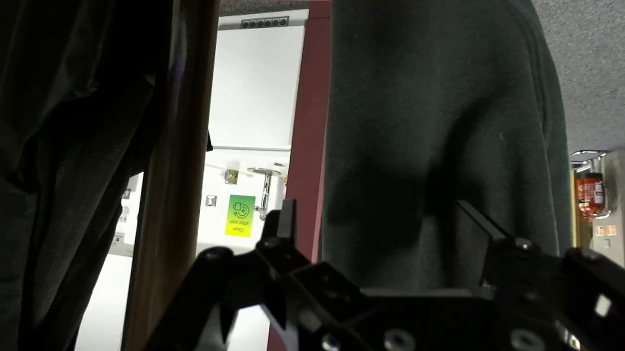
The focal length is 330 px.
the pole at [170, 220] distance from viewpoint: 22 cm
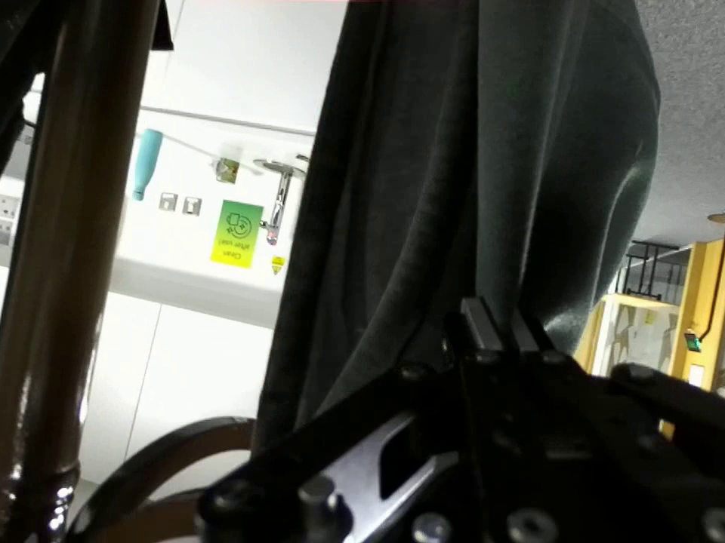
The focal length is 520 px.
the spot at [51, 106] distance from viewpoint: 23 cm
